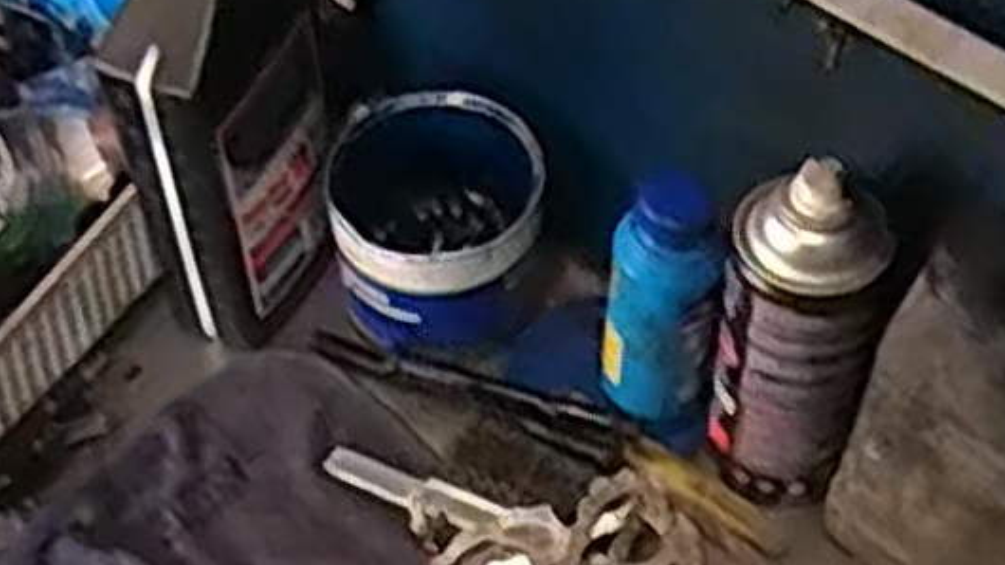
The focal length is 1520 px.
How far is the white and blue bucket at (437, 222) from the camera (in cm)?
74.8
